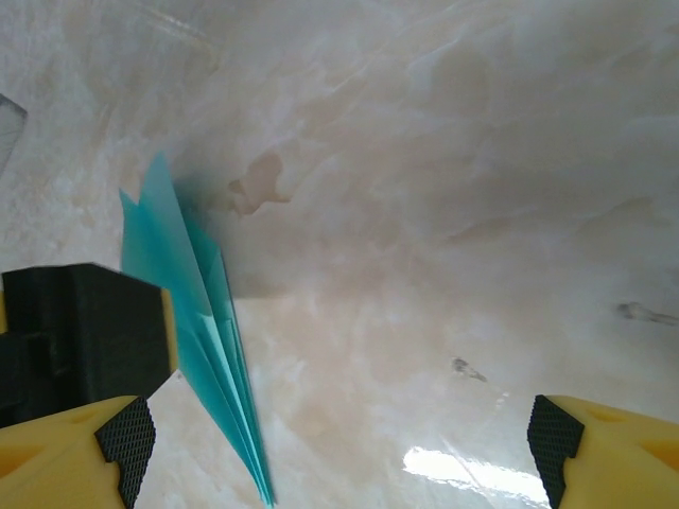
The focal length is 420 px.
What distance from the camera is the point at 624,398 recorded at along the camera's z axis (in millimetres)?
114

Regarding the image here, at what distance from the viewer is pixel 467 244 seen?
0.141 m

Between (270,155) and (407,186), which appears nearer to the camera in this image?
(407,186)

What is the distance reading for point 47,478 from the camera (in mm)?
62

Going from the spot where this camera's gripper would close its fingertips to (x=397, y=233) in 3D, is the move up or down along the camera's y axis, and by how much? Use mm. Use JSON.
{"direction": "up", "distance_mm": 45}

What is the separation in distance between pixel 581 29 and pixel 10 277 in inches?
7.56

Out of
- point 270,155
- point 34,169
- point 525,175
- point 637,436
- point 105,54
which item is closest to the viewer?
point 637,436

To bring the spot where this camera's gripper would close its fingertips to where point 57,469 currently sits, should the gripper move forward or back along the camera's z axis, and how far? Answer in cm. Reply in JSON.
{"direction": "back", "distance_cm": 2.9}

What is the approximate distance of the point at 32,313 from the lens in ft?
0.427

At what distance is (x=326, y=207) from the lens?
0.179 meters

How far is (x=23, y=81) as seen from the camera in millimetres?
438

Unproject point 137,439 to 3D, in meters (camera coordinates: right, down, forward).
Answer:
(-0.043, 0.038, 0.088)

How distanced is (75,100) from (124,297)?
0.292 m

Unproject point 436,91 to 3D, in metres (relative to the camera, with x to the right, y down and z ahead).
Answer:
(0.034, -0.060, 0.148)

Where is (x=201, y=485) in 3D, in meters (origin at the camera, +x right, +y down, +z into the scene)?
(-0.080, 0.130, 0.238)

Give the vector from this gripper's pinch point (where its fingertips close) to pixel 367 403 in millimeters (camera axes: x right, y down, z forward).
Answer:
(11, 22, 73)

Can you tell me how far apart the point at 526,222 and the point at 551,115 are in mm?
33

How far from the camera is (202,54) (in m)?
0.237

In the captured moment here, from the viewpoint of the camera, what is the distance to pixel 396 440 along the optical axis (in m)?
0.158

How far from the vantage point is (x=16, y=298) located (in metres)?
0.133

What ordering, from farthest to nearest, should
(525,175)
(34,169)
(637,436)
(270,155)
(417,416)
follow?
(34,169) → (270,155) → (417,416) → (525,175) → (637,436)

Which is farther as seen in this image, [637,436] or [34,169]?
[34,169]

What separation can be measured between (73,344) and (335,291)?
3.78 inches

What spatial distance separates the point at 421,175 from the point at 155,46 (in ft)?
0.718

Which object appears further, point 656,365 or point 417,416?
point 417,416

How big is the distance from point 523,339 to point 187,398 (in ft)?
0.646

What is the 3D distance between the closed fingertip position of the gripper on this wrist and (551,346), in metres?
0.071
